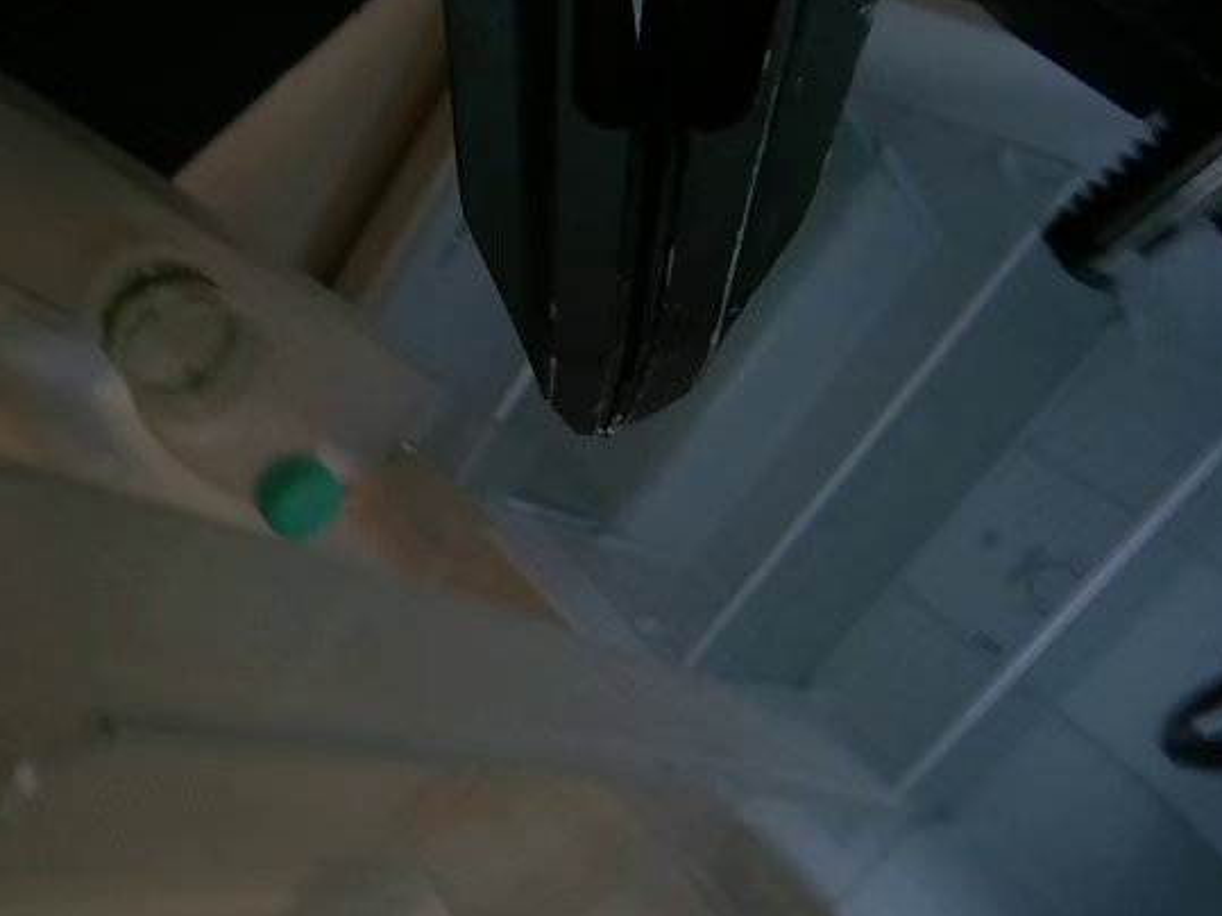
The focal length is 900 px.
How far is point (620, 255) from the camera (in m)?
0.079
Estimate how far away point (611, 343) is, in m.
0.088
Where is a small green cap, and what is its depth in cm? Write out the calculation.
Position in the image: (295, 493)
Opposite edges: (268, 466), (327, 525)
Apparent size = √((327 − 268)² + (525 − 466)²) = 83 px
True size ≈ 2.9 cm
Distance = focal length × true size / apparent size = 900 × 2.9 / 83 = 31.4 cm
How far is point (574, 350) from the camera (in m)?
0.089
